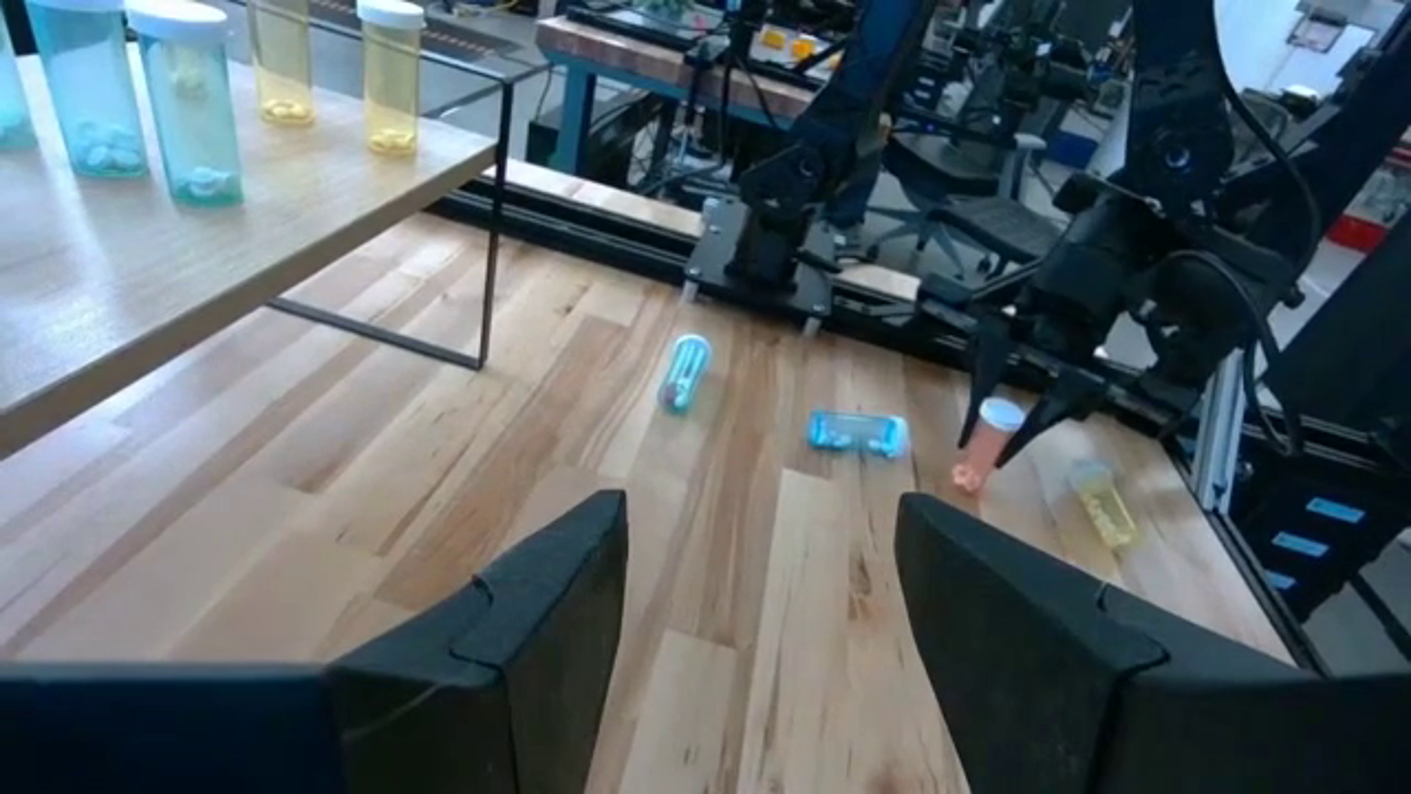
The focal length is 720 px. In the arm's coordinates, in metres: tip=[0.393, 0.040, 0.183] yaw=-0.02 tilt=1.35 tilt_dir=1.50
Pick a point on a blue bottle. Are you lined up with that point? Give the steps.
Blue bottle: pixel (80, 45)
Going straight down, the gripper lands: below the picture
Offset right in the picture ≈ -0.218 m
Offset up in the picture ≈ 0.172 m
Picture right, in the arm's axes = (cos(yaw), sin(yaw)) = (cos(-0.02), sin(-0.02)) = (1.000, -0.020)
Picture up, in the arm's axes = (-sin(yaw), cos(yaw)) = (0.020, 1.000)
Move = offset right × picture right + offset up × picture up = -0.218 × (1.000, -0.020) + 0.172 × (0.020, 1.000) = (-0.215, 0.176) m
Goal = tip + move = (0.393, 0.040) + (-0.215, 0.176) = (0.178, 0.216) m
Length of the move = √((-0.215)² + 0.176²) = 0.278 m
Lined up (within 0.02 m)? 0.278 ≥ 0.02, so no
